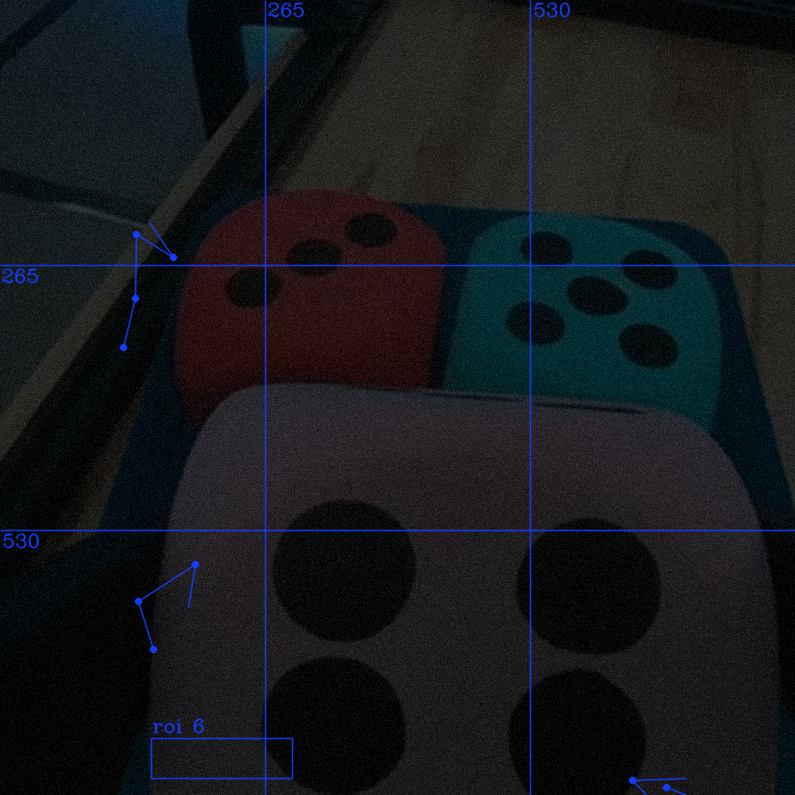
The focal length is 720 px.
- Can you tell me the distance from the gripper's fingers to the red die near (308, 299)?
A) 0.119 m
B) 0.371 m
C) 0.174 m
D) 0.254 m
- A
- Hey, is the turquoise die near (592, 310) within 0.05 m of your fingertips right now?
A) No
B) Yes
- A
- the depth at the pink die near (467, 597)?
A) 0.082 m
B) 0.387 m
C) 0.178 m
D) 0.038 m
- A
